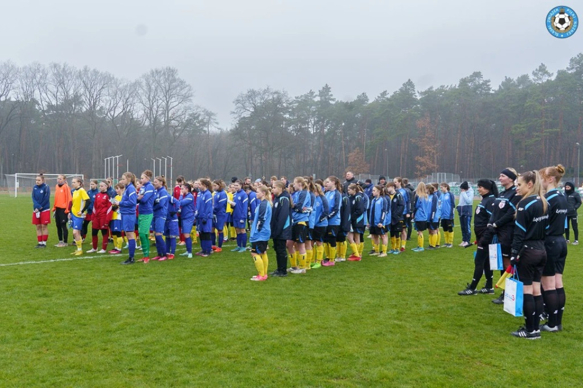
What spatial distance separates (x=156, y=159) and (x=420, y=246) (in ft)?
187

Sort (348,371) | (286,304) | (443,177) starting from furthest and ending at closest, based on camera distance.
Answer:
(443,177)
(286,304)
(348,371)

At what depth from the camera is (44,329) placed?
5793mm

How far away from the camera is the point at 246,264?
1055cm

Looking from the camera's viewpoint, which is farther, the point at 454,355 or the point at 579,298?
the point at 579,298

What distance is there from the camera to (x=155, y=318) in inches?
249

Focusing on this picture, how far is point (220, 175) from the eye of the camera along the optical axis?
7806 cm

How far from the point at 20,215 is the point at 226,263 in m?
16.4

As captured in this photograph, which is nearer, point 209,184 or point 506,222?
point 506,222

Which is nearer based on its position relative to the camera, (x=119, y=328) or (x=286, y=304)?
(x=119, y=328)

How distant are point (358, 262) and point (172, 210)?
452cm

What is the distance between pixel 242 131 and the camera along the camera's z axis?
6762 cm

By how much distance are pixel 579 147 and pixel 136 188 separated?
55349mm

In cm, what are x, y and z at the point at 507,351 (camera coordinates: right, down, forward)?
(239, 174, 525)

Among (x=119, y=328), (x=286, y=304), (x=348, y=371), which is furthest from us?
(x=286, y=304)

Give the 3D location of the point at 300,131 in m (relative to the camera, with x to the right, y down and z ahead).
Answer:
(1.41, -9.38, 71.31)

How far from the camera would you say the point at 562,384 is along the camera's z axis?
438cm

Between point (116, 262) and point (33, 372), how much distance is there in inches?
238

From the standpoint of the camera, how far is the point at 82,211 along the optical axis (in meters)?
11.6

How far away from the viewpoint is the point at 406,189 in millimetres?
14133

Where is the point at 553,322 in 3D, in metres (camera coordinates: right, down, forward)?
(3.27, 1.61, 5.93)

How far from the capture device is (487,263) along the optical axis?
7766mm

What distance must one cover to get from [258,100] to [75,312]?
61.1 metres
